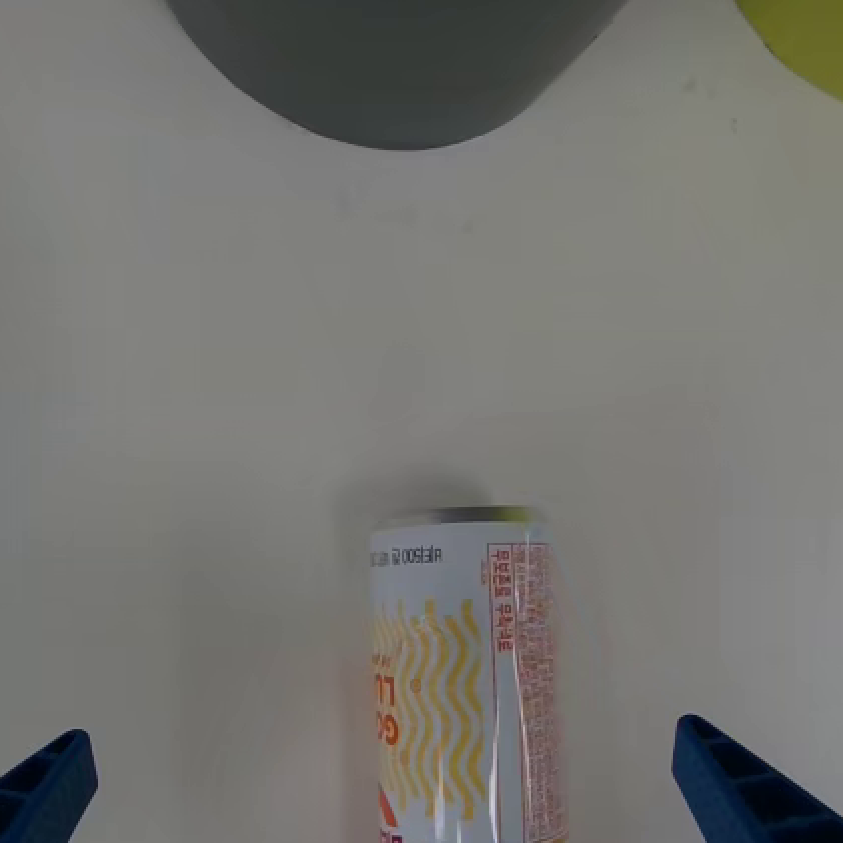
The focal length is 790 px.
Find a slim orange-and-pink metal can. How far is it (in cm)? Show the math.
Pixel: (468, 780)
Edge pixels: (378, 777), (562, 769)
Size in pixels = √((562 − 378)² + (777 − 769)²) = 184 px
True size ≈ 4.9 cm
Distance from the camera = focal length × true size ÷ size in pixels = 790 × 4.9 ÷ 184 = 21.0 cm
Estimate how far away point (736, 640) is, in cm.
27.1
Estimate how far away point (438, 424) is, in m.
0.256
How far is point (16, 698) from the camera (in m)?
0.218
